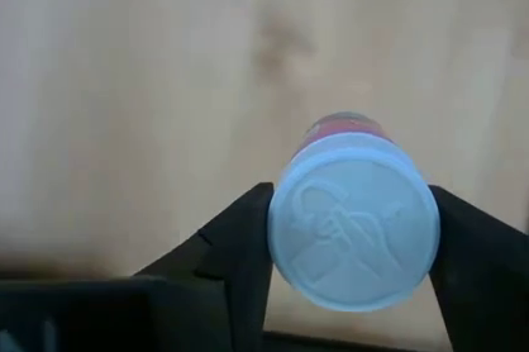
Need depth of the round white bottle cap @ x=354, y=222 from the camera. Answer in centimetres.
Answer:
About 8.9 cm.
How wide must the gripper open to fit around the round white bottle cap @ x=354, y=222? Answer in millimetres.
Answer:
About 37 mm.
